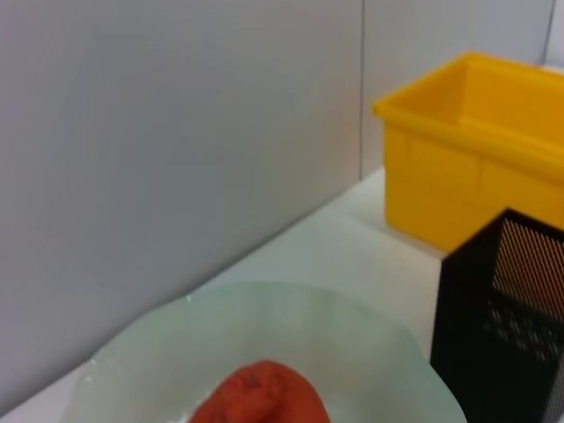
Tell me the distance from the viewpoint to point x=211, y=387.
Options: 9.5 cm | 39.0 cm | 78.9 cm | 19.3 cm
39.0 cm
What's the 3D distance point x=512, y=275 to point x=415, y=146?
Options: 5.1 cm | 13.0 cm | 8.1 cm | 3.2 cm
13.0 cm
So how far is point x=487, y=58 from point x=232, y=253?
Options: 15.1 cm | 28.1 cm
28.1 cm
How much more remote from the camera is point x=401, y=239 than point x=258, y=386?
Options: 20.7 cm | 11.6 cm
20.7 cm
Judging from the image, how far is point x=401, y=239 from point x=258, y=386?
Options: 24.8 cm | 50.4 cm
24.8 cm
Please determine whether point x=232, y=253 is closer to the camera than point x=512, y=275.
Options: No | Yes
No
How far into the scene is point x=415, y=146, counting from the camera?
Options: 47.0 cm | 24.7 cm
47.0 cm
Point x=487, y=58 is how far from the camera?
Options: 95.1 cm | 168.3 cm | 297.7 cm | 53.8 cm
53.8 cm
